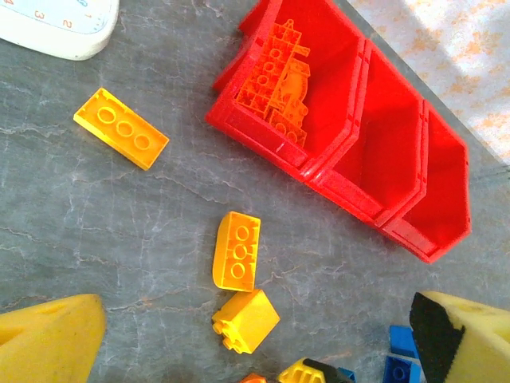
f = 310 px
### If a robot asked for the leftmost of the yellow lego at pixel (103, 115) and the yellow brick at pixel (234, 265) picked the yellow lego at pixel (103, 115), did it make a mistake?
no

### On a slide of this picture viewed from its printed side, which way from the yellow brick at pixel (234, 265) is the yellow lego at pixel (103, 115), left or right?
left

